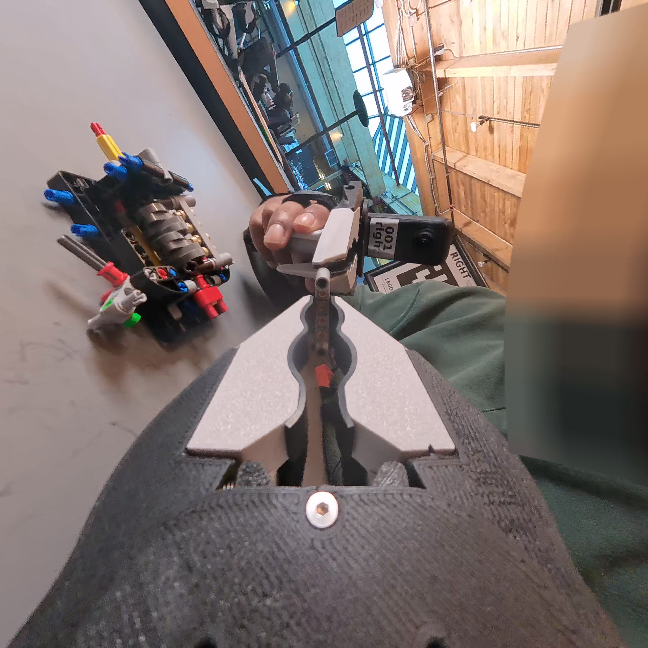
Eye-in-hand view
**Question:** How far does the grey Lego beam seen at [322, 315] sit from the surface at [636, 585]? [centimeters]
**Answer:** Around 27 centimetres.

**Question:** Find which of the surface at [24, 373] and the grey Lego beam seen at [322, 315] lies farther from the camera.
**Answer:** I think the grey Lego beam seen at [322, 315].

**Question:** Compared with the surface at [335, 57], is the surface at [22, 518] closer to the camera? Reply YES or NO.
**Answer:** YES.

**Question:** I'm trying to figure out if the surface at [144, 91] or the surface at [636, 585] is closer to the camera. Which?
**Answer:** That would be the surface at [636, 585].

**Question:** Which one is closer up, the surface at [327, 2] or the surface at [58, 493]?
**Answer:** The closer one is the surface at [58, 493].

